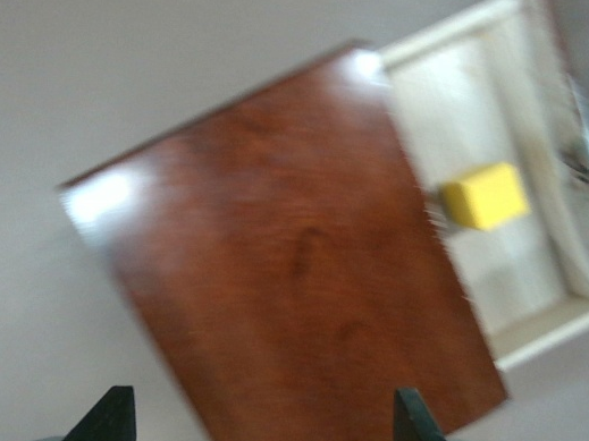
Relative to the camera, the spot at <338, 222> sits at a depth of 35.4cm.
Measured from the camera, the spot at <108, 405> is 13.0cm away.
The spot at <478, 423> is farther from the camera than the spot at <294, 264> by 27.8cm.
